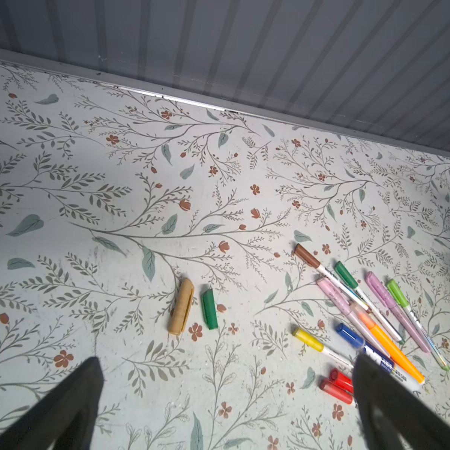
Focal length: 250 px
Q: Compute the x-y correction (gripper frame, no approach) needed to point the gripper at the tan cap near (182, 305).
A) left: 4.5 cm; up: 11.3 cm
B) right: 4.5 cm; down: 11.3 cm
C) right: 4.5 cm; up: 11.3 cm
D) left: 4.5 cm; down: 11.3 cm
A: D
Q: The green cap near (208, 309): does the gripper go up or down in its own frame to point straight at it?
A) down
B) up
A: A
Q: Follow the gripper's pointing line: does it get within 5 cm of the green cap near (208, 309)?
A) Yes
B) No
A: B
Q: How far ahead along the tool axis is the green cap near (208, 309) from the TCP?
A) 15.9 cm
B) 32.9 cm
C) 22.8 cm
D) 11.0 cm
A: A
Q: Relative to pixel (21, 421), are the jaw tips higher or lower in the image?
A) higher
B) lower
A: A
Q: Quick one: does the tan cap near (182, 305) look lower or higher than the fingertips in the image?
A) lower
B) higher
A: B
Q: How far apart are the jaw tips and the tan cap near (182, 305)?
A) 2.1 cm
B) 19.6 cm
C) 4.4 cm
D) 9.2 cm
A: B
